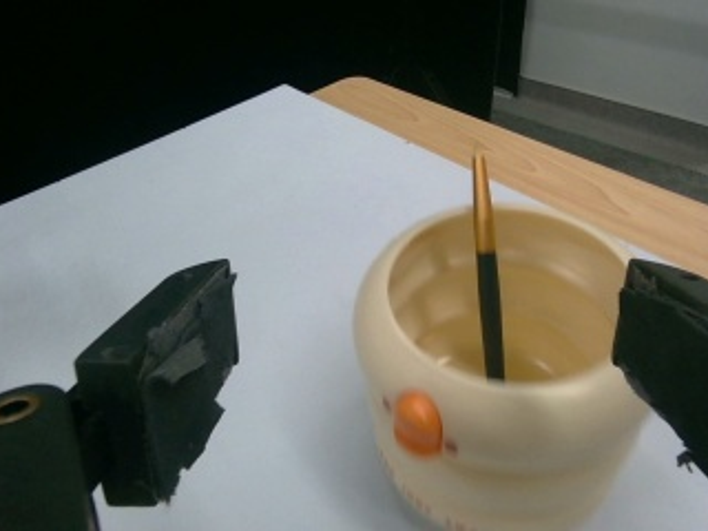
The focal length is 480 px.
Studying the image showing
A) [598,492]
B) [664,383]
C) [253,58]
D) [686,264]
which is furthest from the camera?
[253,58]

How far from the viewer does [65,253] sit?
1.190ft

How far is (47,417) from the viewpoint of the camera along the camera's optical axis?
0.062 meters

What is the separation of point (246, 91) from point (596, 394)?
1.029 m

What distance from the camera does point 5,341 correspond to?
12.04 inches

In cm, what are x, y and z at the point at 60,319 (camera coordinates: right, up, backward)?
(-18.5, -3.4, -31.4)

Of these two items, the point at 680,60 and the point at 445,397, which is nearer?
the point at 445,397

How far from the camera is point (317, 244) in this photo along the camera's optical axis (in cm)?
33.3

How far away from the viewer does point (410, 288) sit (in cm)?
18.6

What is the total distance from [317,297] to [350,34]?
103.9 cm

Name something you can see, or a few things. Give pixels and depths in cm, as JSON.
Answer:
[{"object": "pot", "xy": [505, 441], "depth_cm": 12.8}]

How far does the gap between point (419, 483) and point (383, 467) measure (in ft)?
0.135

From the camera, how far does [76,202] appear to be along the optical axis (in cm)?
41.2

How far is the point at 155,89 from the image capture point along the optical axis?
0.898 m

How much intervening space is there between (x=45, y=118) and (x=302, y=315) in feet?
2.430

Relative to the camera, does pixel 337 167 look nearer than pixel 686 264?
No

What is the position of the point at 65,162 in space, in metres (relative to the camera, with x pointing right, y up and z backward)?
(-0.493, 0.177, -0.848)

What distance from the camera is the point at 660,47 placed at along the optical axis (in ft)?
4.396
